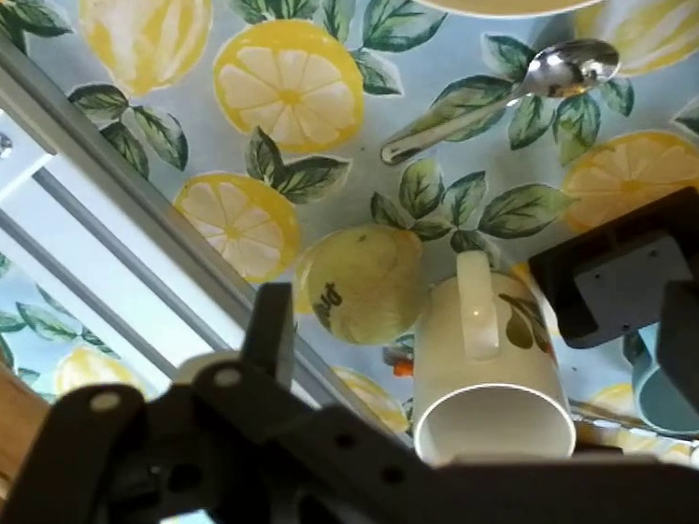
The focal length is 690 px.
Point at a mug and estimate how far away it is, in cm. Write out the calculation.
Position in the image: (491, 402)
Opposite edges: (416, 359), (554, 354)
Apparent size = sqrt((554 - 416)^2 + (359 - 354)^2) = 138 px
Physical size ≈ 7.3 cm
Depth = focal length * physical size / apparent size = 690 * 7.3 / 138 = 36.5 cm
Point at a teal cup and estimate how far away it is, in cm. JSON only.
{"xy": [665, 409], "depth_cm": 42.9}
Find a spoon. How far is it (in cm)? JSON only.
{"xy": [574, 65], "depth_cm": 32.4}
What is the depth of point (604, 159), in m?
0.370
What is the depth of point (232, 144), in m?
0.384
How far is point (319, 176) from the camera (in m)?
0.390
